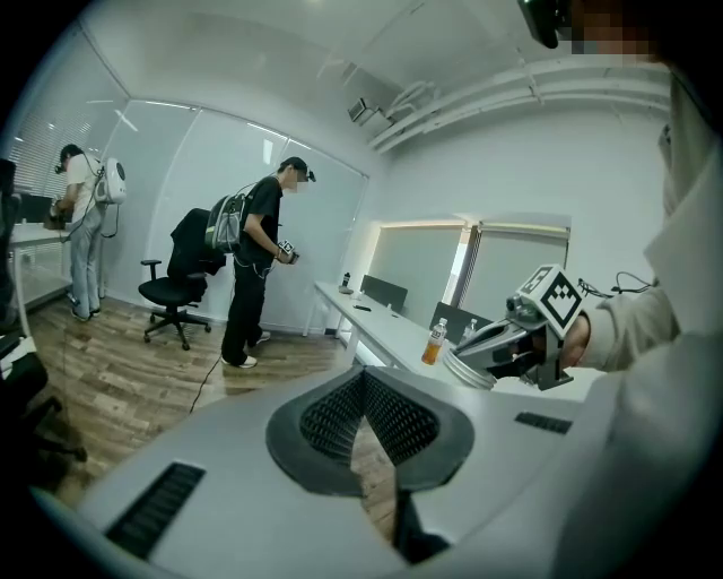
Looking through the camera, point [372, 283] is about 2.0 m away.
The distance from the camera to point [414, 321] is 1.6 m.
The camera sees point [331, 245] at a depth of 2.2 m.
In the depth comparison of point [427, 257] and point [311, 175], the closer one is point [311, 175].
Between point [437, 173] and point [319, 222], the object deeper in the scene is point [319, 222].
